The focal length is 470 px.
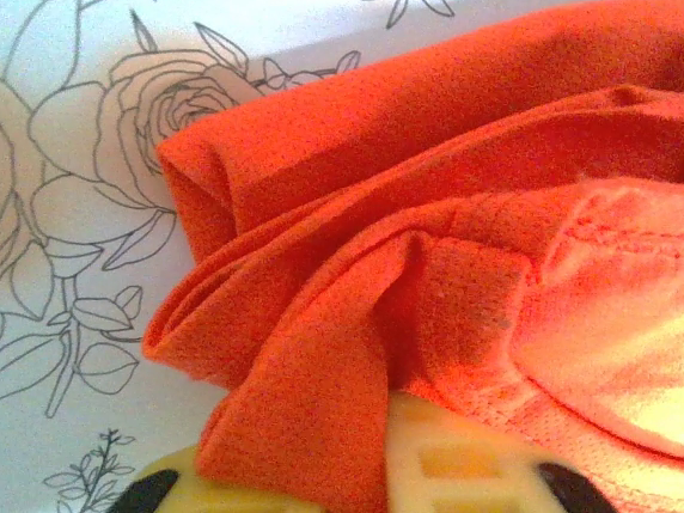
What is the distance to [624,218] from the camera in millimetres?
70

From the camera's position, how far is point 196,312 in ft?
0.229

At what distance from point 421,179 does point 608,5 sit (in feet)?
0.184

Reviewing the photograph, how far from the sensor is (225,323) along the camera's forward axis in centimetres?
7.1

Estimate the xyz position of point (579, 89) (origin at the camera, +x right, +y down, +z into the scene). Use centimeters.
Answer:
(4.6, -3.2, 8.8)

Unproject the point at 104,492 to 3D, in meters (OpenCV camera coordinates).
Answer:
(-0.043, 0.043, 0.086)

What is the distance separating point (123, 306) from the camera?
78 mm

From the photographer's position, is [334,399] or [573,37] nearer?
[334,399]

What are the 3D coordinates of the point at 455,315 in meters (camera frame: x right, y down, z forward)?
(0.018, 0.009, 0.072)

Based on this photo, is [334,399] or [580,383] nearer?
[334,399]

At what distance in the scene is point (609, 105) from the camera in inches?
3.16

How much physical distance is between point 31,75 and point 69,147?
0.011 metres

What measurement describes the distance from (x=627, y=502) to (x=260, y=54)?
4.45 inches

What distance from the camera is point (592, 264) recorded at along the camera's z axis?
72mm

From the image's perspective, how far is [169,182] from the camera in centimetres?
7.4

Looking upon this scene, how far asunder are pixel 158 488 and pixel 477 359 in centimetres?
5.0

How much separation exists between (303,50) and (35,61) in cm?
3.9

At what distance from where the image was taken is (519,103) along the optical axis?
0.086 metres

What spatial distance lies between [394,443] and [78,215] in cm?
6.0

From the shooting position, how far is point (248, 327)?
72mm
